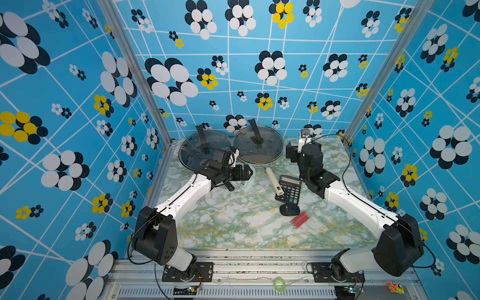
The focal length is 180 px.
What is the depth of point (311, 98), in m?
1.028
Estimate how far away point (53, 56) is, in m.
0.524
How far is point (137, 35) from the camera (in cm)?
78.8
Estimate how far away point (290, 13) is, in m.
0.743
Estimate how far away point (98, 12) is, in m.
0.690
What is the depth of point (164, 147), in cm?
123.2
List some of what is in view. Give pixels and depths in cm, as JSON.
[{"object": "right green circuit board", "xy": [342, 292], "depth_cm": 71.2}, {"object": "red items in bag", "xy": [300, 220], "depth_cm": 88.4}, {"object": "orange toy car", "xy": [393, 287], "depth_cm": 69.9}, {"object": "black computer mouse", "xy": [285, 210], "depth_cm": 89.5}, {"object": "green tape roll", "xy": [279, 284], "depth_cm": 72.7}]
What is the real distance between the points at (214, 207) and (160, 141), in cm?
57.9
